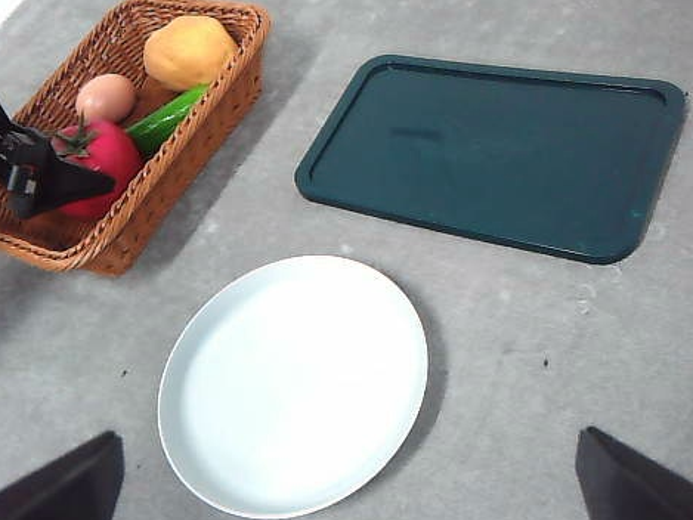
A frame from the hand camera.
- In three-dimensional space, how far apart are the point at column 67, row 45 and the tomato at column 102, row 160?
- 0.324 m
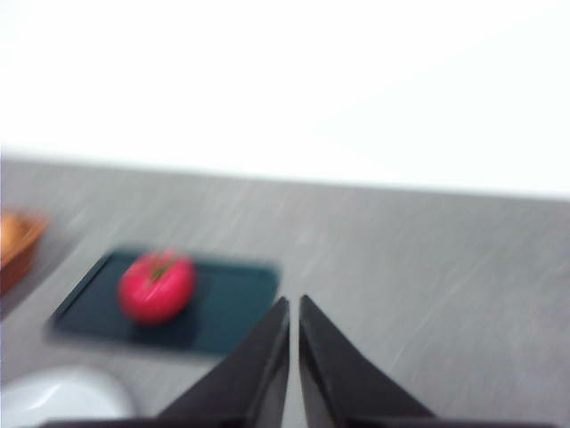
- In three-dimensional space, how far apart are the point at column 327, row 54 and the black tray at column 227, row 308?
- 0.447 m
